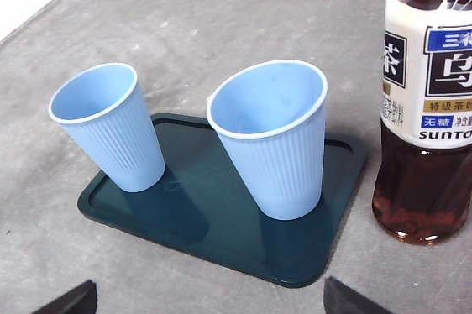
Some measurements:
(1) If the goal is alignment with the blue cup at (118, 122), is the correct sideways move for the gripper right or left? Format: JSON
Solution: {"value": "left"}
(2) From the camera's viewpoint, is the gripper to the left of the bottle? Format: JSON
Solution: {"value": true}
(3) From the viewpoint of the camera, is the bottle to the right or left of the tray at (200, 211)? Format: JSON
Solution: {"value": "right"}
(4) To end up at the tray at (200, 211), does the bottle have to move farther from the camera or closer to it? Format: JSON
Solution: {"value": "farther"}
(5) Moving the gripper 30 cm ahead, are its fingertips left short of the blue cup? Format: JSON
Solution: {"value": false}
